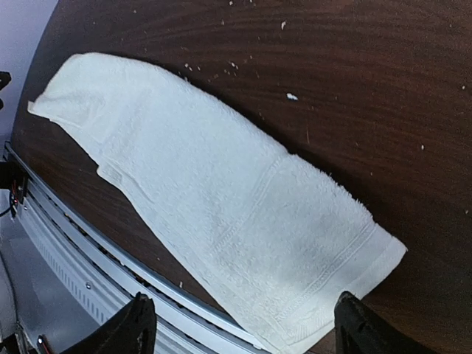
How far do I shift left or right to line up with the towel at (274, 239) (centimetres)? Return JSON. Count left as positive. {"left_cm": -2.2}
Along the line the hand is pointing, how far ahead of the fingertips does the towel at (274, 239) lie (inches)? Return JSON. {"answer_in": 2.9}
